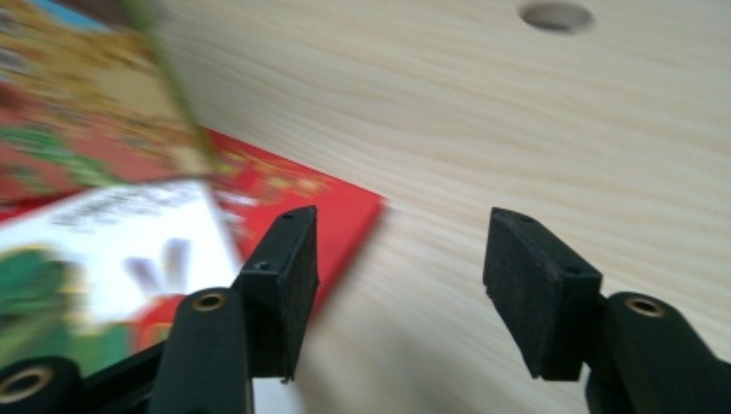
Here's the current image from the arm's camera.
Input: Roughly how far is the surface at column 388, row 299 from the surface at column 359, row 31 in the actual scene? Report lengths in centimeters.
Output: 20.5 cm.
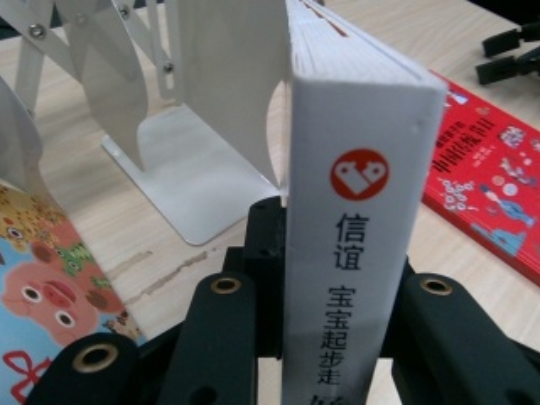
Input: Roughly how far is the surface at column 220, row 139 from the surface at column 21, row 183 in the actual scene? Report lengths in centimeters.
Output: 15.2 cm.
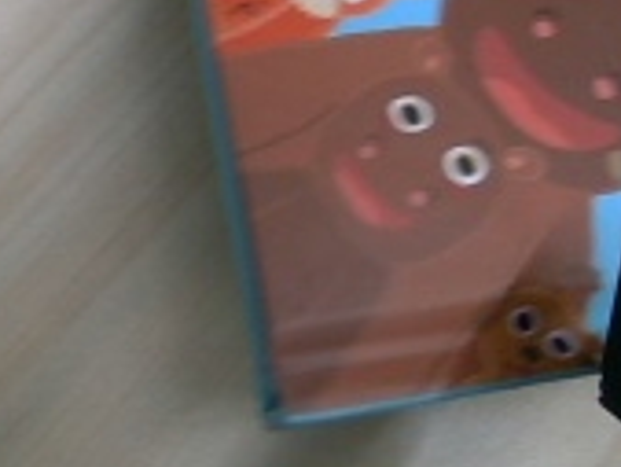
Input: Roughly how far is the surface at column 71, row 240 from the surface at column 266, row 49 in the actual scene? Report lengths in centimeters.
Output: 4.5 cm.
